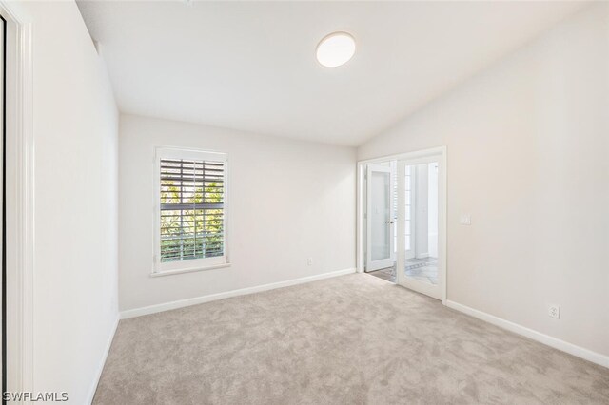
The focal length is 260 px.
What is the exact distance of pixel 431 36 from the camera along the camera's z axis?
2.35m

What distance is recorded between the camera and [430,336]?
2.58 meters

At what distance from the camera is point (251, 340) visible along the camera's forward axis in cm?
250

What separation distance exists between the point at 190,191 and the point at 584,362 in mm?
4176

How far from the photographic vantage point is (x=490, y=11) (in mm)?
2191

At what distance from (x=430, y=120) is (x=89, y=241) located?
12.4 ft

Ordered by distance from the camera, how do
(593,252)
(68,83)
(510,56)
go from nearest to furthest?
(68,83), (593,252), (510,56)

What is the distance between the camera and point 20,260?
0.93 meters

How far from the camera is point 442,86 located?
10.3 feet

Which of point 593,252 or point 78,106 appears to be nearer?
point 78,106

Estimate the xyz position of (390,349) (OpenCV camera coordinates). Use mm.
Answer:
(763, 1302, 2342)

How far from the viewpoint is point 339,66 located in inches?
101

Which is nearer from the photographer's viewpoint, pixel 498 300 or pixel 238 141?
pixel 498 300

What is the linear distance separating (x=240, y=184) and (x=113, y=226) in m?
1.51

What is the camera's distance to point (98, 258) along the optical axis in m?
1.98

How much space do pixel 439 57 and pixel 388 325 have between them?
278 cm

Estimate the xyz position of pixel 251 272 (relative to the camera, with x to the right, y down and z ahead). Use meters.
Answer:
(-0.75, 0.99, 3.76)

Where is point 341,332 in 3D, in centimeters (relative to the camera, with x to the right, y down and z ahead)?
(37, 130, 265)

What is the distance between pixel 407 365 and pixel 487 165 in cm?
224

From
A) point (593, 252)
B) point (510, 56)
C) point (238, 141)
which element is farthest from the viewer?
point (238, 141)

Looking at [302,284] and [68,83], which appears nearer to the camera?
[68,83]

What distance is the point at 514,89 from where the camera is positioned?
2697 mm

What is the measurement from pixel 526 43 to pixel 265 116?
2.83 meters
